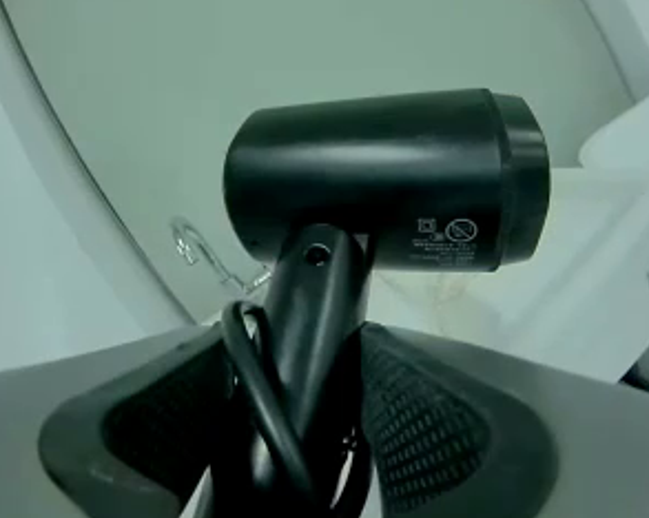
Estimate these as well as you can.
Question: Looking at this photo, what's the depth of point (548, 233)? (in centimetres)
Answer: 35.3

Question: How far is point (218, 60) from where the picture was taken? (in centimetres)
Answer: 68.6

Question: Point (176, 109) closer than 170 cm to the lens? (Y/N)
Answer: Y.

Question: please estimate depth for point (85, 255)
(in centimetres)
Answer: 64.5

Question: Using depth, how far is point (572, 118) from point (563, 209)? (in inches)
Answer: 28.8

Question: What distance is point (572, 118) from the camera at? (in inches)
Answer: 32.2

